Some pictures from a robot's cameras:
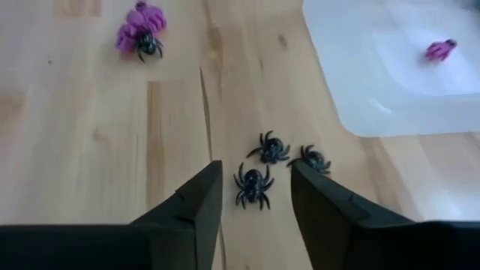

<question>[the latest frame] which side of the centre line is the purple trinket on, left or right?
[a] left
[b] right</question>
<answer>[b]</answer>
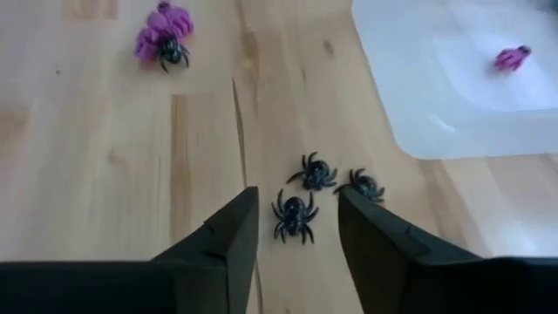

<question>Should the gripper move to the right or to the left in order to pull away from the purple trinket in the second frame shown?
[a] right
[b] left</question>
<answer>[b]</answer>
